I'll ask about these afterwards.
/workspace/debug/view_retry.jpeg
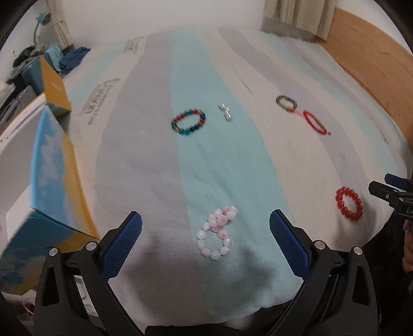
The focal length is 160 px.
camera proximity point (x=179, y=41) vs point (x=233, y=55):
Point (x=233, y=55)
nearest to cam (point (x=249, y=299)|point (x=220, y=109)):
Point (x=249, y=299)
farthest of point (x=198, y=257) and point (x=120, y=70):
Point (x=120, y=70)
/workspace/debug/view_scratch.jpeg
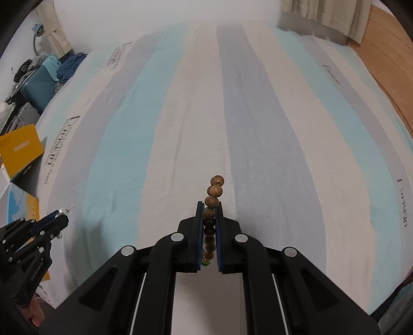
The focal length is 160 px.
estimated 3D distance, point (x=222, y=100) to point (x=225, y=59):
24.6 centimeters
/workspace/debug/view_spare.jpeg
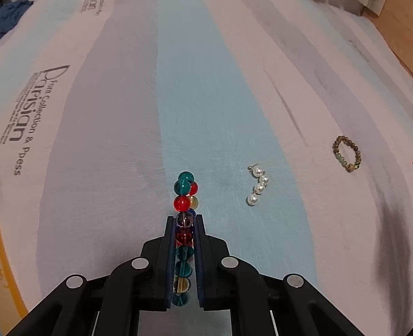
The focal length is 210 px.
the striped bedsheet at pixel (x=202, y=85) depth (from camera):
31.0 centimeters
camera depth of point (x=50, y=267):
15.2 centimeters
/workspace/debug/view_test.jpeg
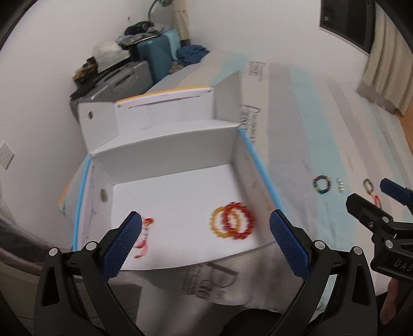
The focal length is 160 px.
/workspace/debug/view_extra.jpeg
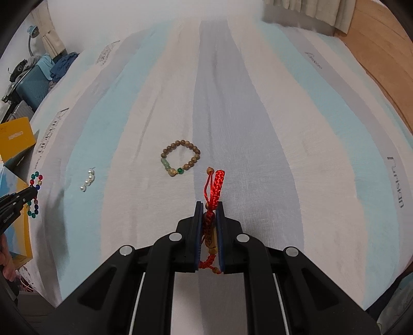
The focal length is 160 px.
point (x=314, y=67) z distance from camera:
41.8 centimeters
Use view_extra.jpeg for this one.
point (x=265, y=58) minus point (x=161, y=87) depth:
7.0 centimeters
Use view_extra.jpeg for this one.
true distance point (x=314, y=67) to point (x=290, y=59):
10.8 centimeters
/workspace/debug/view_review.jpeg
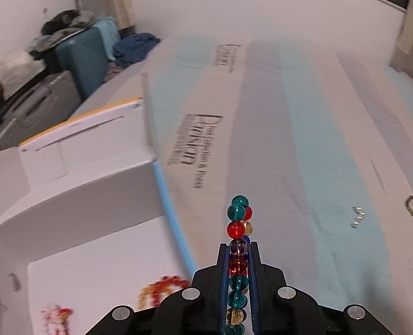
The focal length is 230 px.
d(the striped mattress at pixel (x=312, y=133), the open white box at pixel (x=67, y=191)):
53.1 centimeters
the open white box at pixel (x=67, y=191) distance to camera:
26.9 centimeters
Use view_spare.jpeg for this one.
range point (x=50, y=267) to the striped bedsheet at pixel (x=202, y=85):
31.6 centimeters
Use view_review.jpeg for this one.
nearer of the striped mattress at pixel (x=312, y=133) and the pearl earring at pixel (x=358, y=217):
The pearl earring
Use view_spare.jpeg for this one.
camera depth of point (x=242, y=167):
24.0 centimeters
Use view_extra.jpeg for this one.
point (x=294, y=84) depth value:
34.5 centimeters
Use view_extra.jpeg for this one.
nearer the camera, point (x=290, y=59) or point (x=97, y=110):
Point (x=97, y=110)
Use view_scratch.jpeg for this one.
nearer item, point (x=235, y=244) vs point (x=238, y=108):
Point (x=235, y=244)
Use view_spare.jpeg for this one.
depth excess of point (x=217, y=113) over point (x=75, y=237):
10.7 centimeters
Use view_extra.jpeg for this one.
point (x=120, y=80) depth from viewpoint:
39.9 centimeters
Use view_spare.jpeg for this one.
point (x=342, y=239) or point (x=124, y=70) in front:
Point (x=342, y=239)
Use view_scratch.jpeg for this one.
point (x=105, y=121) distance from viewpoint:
34.3 centimeters
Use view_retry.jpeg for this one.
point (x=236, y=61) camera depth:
48.8 centimeters
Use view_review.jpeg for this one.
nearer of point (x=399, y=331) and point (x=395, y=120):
Point (x=399, y=331)
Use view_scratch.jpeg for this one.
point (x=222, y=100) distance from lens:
34.9 centimeters
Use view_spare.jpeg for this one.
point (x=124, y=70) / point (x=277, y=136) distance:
26.6 centimeters
